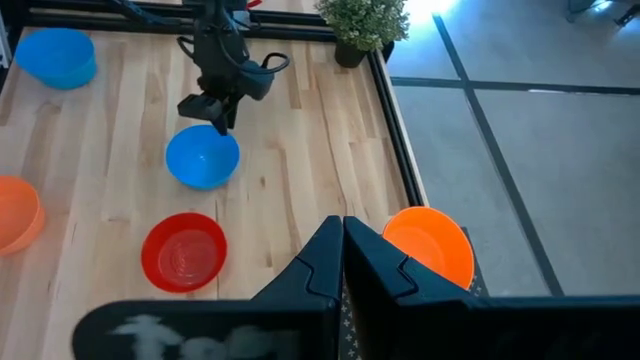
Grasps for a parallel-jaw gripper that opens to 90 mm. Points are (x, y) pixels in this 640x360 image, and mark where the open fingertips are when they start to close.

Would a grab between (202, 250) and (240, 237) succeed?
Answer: Yes

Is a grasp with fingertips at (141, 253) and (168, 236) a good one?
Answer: No

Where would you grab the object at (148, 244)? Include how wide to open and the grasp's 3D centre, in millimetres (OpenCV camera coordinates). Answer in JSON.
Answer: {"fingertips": [[207, 241], [227, 229]], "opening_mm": 35, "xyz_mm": [-160, 88, 516]}

